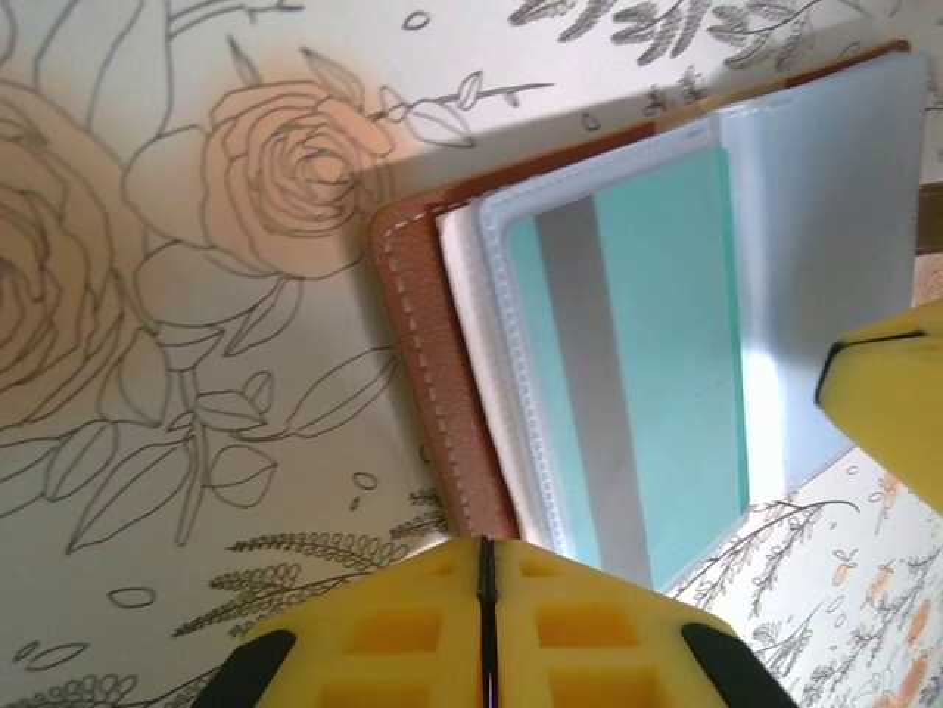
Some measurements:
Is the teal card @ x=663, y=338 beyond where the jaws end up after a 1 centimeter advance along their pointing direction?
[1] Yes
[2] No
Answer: [1] Yes
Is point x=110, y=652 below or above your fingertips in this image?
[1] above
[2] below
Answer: [2] below
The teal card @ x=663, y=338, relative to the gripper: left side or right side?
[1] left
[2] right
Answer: [2] right
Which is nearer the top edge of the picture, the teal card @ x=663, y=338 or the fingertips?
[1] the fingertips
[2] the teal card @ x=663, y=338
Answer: [2] the teal card @ x=663, y=338
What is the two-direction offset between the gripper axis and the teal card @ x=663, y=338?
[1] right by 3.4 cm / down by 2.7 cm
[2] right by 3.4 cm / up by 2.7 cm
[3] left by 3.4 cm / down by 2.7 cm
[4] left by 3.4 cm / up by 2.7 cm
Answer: [2] right by 3.4 cm / up by 2.7 cm
